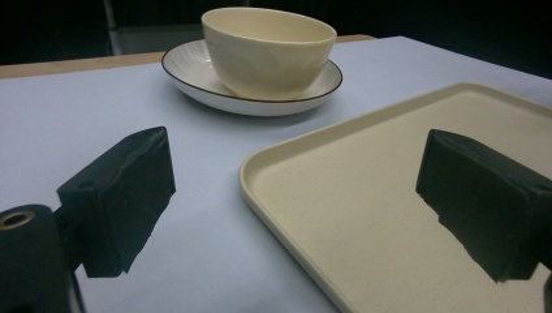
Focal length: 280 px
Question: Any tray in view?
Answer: yes

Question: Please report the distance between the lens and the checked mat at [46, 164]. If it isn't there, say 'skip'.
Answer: skip

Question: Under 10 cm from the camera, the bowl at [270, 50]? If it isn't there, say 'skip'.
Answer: no

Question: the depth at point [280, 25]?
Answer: From the viewpoint of this photo, point [280, 25] is 30.3 cm away.

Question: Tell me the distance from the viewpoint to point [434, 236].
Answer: The camera depth at point [434, 236] is 16.6 cm.

